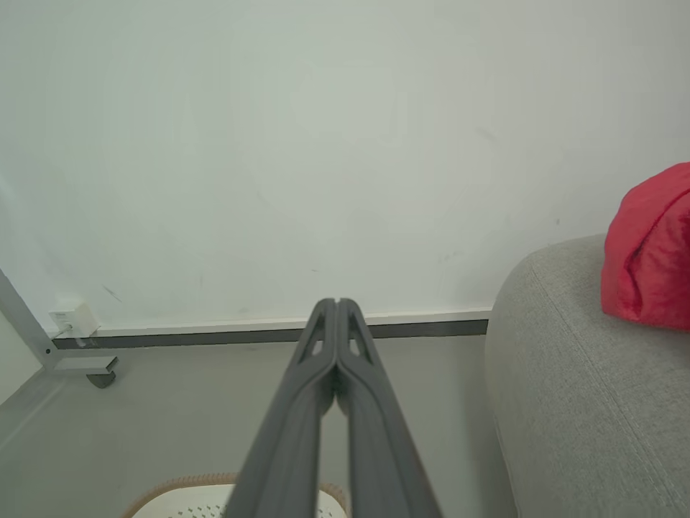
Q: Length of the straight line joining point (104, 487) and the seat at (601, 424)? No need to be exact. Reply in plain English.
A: The actual distance between point (104, 487) and the seat at (601, 424) is close to 77 cm.
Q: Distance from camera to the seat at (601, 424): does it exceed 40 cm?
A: Nope.
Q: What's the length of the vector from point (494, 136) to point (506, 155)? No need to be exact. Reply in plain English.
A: The distance from point (494, 136) to point (506, 155) is 4 cm.
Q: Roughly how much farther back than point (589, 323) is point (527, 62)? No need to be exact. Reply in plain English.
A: Point (527, 62) sits deeper in the scene than point (589, 323), by 24 cm.
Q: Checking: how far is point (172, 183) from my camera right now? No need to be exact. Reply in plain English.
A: Point (172, 183) is at a depth of 71 cm.
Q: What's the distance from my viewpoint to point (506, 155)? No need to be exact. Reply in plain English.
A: As far as I can tell, point (506, 155) is 60 cm from the camera.
